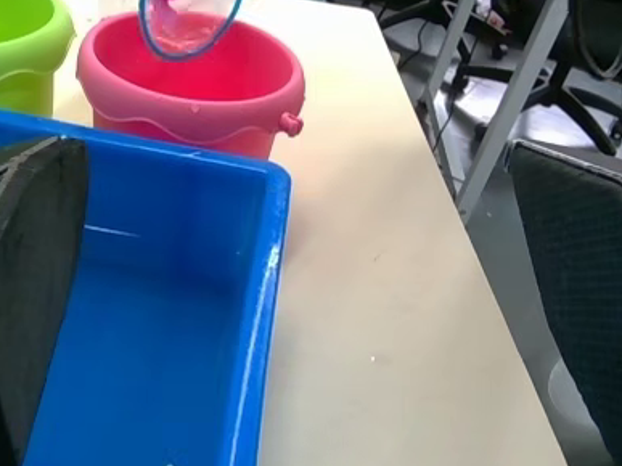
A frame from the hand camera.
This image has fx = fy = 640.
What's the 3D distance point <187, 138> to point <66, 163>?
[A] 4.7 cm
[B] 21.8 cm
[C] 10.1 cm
B

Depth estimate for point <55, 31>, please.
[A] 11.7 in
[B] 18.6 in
A

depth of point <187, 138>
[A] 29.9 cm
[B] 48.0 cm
A

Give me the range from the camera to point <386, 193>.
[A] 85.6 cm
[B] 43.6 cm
B

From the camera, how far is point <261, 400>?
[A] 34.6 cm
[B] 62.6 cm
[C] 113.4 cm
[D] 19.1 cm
D

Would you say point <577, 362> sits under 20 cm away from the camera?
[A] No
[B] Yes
B

